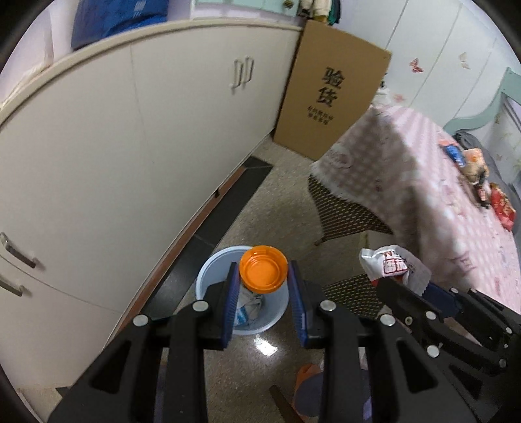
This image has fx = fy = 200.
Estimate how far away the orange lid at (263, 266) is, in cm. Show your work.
Real size: about 3.1 cm
Endpoints: (263, 245), (263, 293)
Size in pixels = 293 - 245 = 48 px
Distance = focal length * real size / size in pixels = 200 * 3.1 / 48 = 12.9 cm
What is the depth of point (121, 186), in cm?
35.4
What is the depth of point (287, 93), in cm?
95.9
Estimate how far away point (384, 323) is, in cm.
6.1
